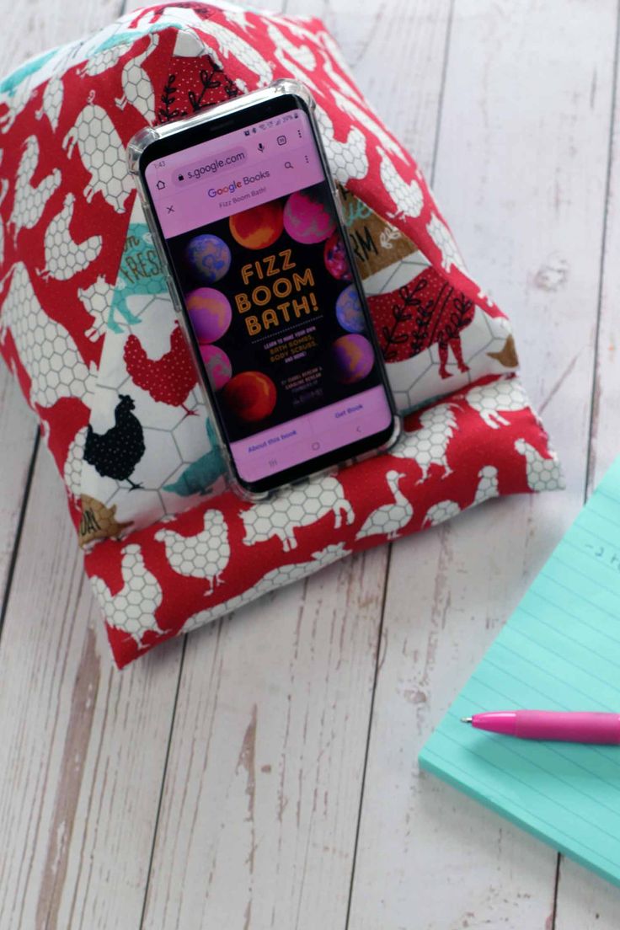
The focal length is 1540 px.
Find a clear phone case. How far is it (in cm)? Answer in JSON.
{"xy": [175, 295], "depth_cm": 56.6}
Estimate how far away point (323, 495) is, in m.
0.599
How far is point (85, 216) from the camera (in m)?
0.570
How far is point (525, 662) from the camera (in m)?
0.592
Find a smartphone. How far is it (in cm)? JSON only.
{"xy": [265, 285], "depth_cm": 57.4}
